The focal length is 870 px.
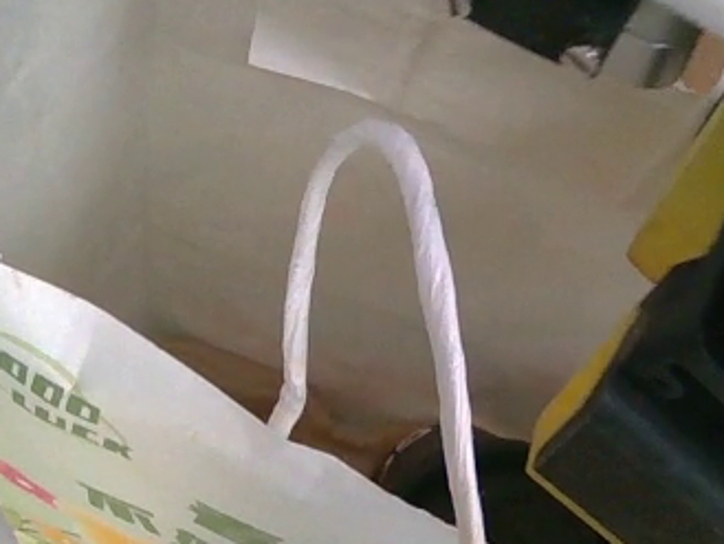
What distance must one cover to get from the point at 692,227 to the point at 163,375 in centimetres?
12.1

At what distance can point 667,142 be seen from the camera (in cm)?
22.6

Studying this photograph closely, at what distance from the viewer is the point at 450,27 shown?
225mm

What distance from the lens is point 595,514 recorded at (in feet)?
0.513

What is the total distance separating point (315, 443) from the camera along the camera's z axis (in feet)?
1.258

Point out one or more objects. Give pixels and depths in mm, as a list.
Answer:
- paper bag (115, 144): 274 mm

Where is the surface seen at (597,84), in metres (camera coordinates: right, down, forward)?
(0.061, -0.048, 0.221)

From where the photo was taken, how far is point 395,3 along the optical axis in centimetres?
22.7

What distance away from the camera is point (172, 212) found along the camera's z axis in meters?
0.319

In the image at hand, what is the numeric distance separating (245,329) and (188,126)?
0.114m

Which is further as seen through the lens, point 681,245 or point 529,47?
point 681,245

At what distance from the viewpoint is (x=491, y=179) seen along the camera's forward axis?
259 millimetres

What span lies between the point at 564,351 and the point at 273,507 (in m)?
0.173

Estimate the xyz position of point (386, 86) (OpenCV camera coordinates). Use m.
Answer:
(0.007, -0.051, 0.247)

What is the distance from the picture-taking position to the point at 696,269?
4.96 inches

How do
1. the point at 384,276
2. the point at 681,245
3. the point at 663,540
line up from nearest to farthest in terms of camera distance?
the point at 663,540
the point at 681,245
the point at 384,276

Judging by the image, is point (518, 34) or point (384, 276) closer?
point (518, 34)

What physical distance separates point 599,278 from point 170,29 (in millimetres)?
148
